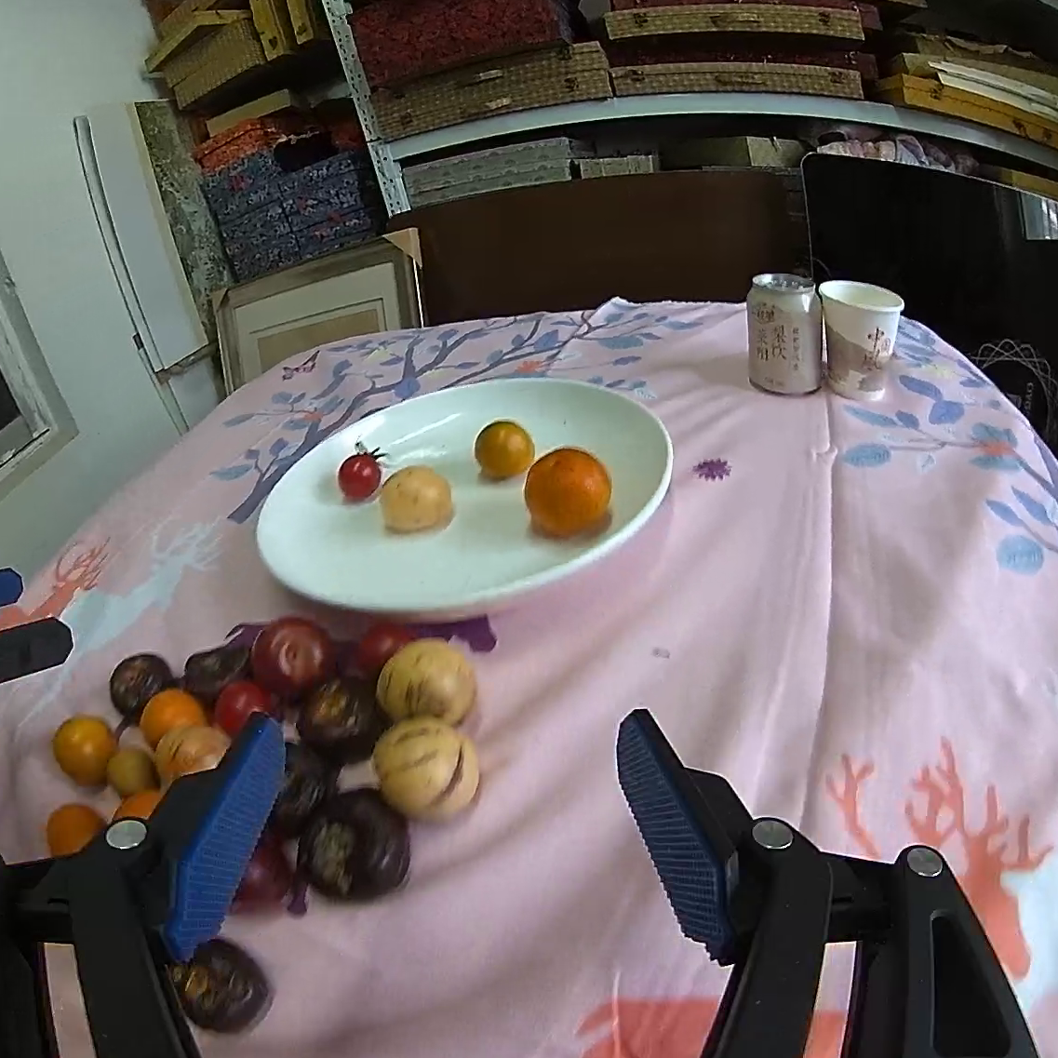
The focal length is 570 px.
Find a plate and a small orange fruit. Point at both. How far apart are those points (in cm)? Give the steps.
Plate: pixel (328, 548), depth ≈ 35.2 cm
Small orange fruit: pixel (566, 494), depth ≈ 29.4 cm
Offset in the image plane ≈ 13.9 cm
Depth offset = 35.2 − 29.4 = 5.8 cm
Straight-line distance = √(offset in the image plane² + depth offset²) = √(13.9² + 5.8²) = 15.1 cm
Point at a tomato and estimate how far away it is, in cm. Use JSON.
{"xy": [229, 703], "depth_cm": 24.8}
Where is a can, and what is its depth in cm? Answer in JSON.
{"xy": [783, 301], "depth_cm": 34.6}
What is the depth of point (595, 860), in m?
0.177
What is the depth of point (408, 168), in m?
1.113
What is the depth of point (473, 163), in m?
1.059
